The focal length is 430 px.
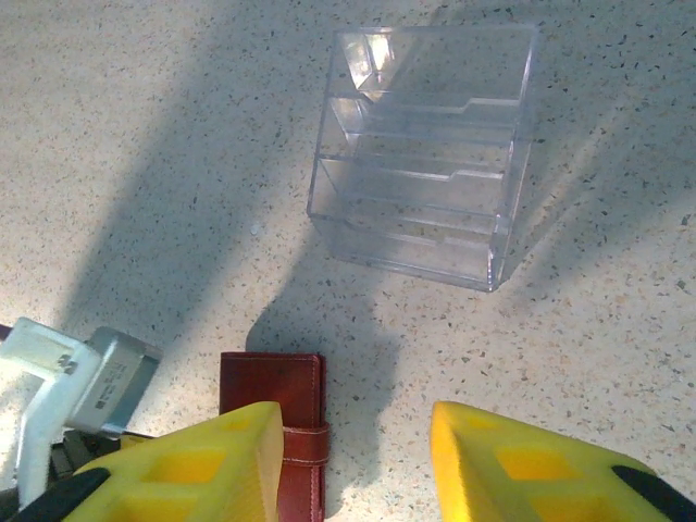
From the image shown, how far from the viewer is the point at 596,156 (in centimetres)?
22.6

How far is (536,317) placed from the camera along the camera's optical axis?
8.96 inches

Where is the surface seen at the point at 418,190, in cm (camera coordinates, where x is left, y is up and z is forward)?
(-4.2, 4.6, 26.3)

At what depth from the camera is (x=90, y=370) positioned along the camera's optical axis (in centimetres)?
18.2

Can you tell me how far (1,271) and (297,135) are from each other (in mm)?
349

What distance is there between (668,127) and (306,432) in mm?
254

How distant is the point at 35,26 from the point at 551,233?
0.558 metres

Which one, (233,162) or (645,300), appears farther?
(233,162)

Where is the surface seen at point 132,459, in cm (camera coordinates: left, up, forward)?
(3.4, -3.0, 6.6)

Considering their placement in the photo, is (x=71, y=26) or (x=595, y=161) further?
(x=71, y=26)

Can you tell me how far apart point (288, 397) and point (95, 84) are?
1.172 ft

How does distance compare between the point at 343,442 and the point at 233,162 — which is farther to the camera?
the point at 233,162

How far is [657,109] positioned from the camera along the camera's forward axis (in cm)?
21.8

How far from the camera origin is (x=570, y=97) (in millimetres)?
235

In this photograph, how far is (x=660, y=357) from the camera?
204mm

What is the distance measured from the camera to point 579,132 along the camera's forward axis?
23.1cm

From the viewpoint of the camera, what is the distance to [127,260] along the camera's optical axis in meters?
0.354

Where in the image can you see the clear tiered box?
[424,163]
